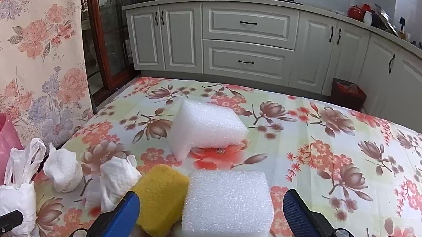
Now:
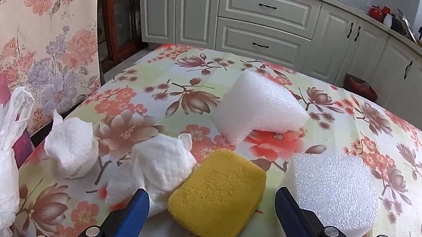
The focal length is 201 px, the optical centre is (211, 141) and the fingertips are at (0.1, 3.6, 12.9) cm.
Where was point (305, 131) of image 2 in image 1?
[248, 143]
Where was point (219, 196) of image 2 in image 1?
[152, 197]
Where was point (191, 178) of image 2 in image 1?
[136, 186]
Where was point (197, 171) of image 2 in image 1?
[141, 181]
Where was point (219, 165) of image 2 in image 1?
[155, 176]
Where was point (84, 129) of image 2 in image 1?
[69, 156]
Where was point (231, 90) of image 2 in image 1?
[175, 117]
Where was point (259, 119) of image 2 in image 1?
[195, 139]
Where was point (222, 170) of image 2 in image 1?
[156, 179]
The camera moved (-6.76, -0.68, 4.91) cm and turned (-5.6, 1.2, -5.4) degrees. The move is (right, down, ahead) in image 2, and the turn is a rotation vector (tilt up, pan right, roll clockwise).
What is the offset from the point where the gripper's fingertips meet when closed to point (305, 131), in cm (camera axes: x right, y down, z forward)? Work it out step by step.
Same point in image 1: (248, 143)
Lens distortion: too large to triangulate
Depth ≈ 22.2 cm
Right of the camera ≈ 11.2 cm
Down from the camera ≈ -1.2 cm
From the fingertips = (right, down, depth) - fingertips = (11.2, -1.2, 22.2) - (0.1, 3.6, 12.9) = (11.1, -4.8, 9.3) cm
Between the fingers? no
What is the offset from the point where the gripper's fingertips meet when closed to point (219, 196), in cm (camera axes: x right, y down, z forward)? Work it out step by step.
Same point in image 1: (152, 197)
Lens distortion: too large to triangulate
Depth ≈ 12.8 cm
Right of the camera = (x - centre x) × depth / focal length = (219 - 211) × 12.8 / 201 = 0.5 cm
Down from the camera = (y - centre y) × depth / focal length = (196 - 141) × 12.8 / 201 = 3.5 cm
From the fingertips = (right, down, depth) - fingertips = (0.5, 3.5, 12.8) - (0.1, 3.6, 12.9) = (0.4, -0.1, -0.1) cm
Between the fingers? yes
